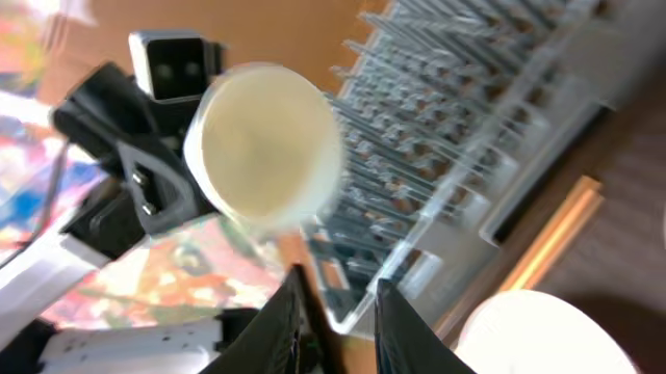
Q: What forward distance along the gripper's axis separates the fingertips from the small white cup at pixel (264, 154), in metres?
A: Roughly 0.071 metres ahead of the tips.
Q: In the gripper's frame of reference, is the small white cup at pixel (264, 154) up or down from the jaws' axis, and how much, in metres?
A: Shift 0.021 metres up.
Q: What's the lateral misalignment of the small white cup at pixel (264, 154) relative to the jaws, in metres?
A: Probably 0.029 metres to the left.
